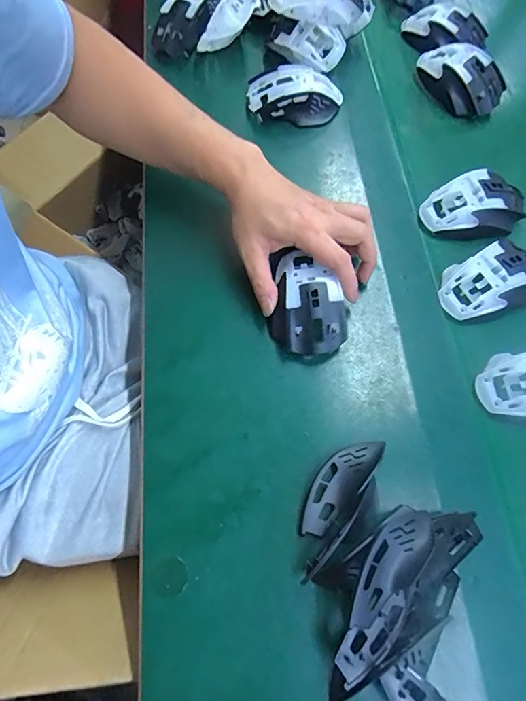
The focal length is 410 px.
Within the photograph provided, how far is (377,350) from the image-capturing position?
39.2 cm

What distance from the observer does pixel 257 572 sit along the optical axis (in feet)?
1.060

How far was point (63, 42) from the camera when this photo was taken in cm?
35.5

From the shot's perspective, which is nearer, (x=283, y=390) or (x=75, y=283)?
(x=283, y=390)

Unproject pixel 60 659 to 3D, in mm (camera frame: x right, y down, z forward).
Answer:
(-166, 254, 334)

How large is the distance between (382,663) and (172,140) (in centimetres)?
46.5

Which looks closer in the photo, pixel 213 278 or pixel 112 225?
pixel 213 278

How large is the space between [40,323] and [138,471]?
0.553 feet

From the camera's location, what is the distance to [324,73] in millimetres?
511

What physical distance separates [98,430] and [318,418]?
22.2 centimetres

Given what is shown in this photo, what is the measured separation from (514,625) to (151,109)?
1.787 feet

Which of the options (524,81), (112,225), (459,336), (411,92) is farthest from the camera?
(112,225)

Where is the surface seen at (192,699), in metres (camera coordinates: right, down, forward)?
(-0.050, 0.251, 0.292)

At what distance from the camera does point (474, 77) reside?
51.3 centimetres

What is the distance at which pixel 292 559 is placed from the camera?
1.068 feet

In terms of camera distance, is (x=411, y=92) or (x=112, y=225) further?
(x=112, y=225)

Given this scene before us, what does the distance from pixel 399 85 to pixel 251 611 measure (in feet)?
2.094

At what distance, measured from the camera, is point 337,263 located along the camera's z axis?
0.368 meters

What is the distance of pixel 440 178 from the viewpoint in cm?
47.4

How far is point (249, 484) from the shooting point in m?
0.347

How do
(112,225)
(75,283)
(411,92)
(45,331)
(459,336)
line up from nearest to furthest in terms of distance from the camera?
(45,331) < (459,336) < (75,283) < (411,92) < (112,225)

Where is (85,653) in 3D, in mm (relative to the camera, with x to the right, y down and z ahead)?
(-147, 251, 337)

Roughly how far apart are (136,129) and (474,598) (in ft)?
1.668
